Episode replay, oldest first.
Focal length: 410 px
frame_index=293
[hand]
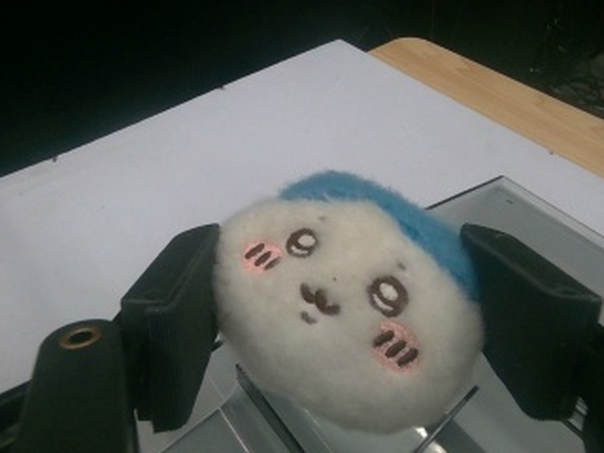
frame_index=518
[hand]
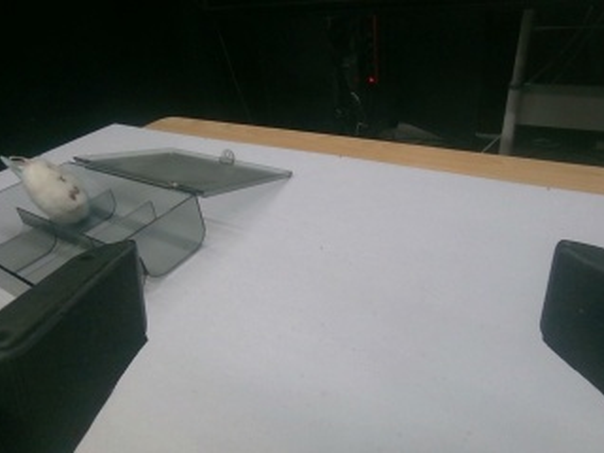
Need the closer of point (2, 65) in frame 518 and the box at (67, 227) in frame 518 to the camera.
box at (67, 227) in frame 518

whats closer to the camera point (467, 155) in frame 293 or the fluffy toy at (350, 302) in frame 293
fluffy toy at (350, 302) in frame 293

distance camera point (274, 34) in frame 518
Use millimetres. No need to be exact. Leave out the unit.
1530

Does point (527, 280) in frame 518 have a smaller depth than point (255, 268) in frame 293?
No.

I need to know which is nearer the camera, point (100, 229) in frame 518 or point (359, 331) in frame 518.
point (359, 331) in frame 518

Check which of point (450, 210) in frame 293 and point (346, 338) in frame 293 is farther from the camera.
point (450, 210) in frame 293

